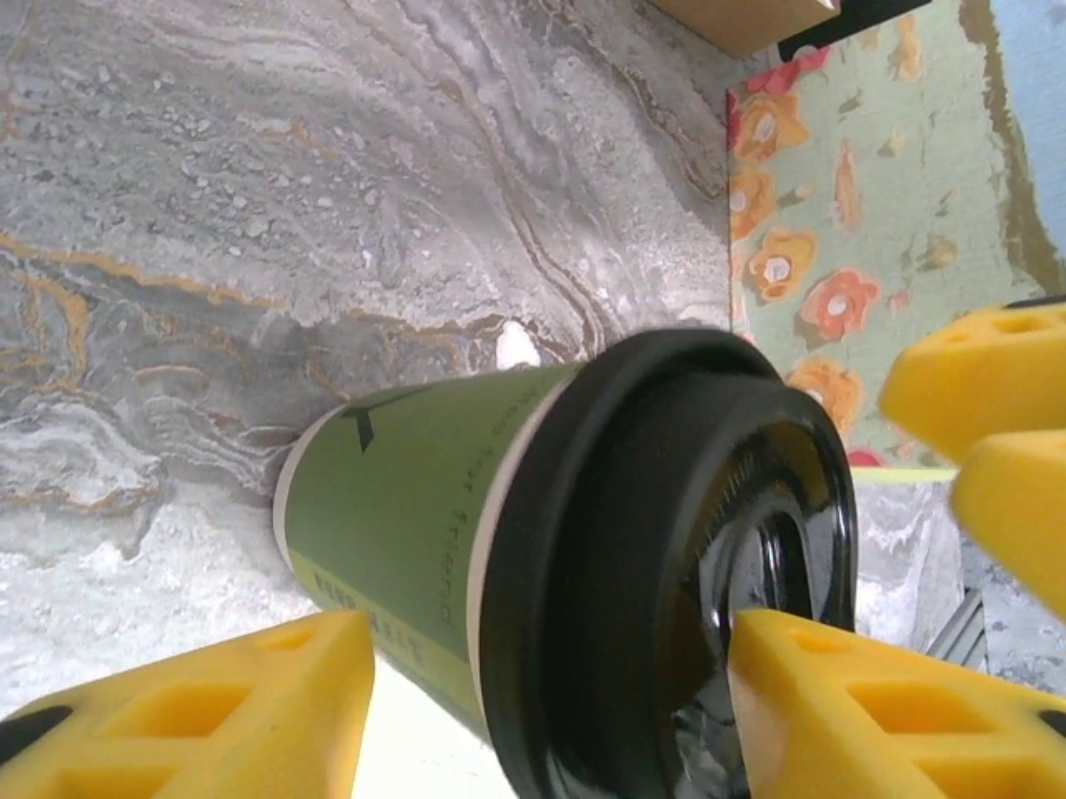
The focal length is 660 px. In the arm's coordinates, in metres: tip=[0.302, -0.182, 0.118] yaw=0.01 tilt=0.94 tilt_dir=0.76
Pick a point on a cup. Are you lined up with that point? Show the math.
Cup: pixel (417, 533)
Where the gripper would land if it went straight down: (550, 646)
Gap right in the picture ≈ -0.006 m
Gap up in the picture ≈ 0.015 m
Picture right, in the arm's axes = (cos(yaw), sin(yaw)) = (cos(0.01), sin(0.01)) = (1.000, 0.010)
Picture up, in the arm's axes = (-sin(yaw), cos(yaw)) = (-0.010, 1.000)
Move = gap right * picture right + gap up * picture up = -0.006 * (1.000, 0.010) + 0.015 * (-0.010, 1.000) = (-0.006, 0.015) m
Target = tip + move = (0.302, -0.182) + (-0.006, 0.015) = (0.296, -0.167) m
Distance to move = sqrt((-0.006)^2 + 0.015^2) = 0.016 m
Lined up (within 0.02 m)? 0.016 < 0.02, so yes
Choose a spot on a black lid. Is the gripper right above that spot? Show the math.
Black lid: pixel (667, 566)
Where the gripper would land if it went straight down: (550, 646)
Gap right in the picture ≈ 0.001 m
Gap up in the picture ≈ 0.012 m
Picture right, in the arm's axes = (cos(yaw), sin(yaw)) = (cos(0.01), sin(0.01)) = (1.000, 0.010)
Picture up, in the arm's axes = (-sin(yaw), cos(yaw)) = (-0.010, 1.000)
Move = gap right * picture right + gap up * picture up = 0.001 * (1.000, 0.010) + 0.012 * (-0.010, 1.000) = (0.001, 0.012) m
Target = tip + move = (0.302, -0.182) + (0.001, 0.012) = (0.303, -0.170) m
Distance to move = sqrt(0.001^2 + 0.012^2) = 0.012 m
Lined up (within 0.02 m)? 0.012 < 0.02, so yes
